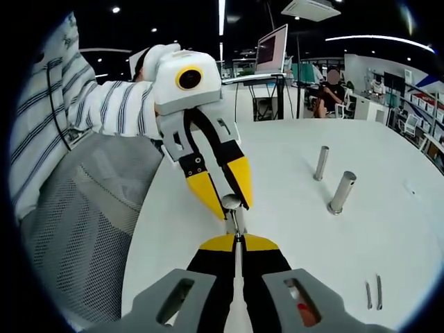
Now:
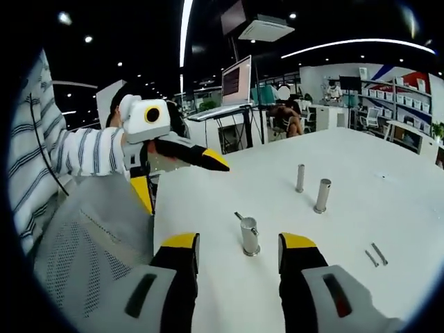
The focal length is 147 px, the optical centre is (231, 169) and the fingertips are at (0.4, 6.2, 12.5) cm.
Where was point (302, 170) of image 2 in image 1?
[326, 154]
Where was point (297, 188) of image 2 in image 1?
[316, 175]
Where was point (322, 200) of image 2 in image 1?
[341, 198]
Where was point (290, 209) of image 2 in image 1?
[300, 198]
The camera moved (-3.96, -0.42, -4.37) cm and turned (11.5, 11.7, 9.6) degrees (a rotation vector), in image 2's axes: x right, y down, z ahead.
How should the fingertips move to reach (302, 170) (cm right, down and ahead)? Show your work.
In image 1: (326, 154)
Lens distortion: too large to triangulate
Depth ~ 27.6 cm
Right of the camera ~ 14.6 cm
Down from the camera ~ 0.1 cm
Offset = (right, down, depth) - fingertips = (14.6, 0.1, 27.6) - (0.4, 6.2, 12.5) = (14.2, -6.1, 15.1) cm
Between the fingers? no
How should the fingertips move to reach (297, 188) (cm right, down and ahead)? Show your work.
In image 1: (316, 175)
Lens distortion: too large to triangulate
Depth ~ 29.9 cm
Right of the camera ~ 14.7 cm
Down from the camera ~ 4.1 cm
Offset = (right, down, depth) - fingertips = (14.7, 4.1, 29.9) - (0.4, 6.2, 12.5) = (14.3, -2.1, 17.4) cm
Between the fingers? no
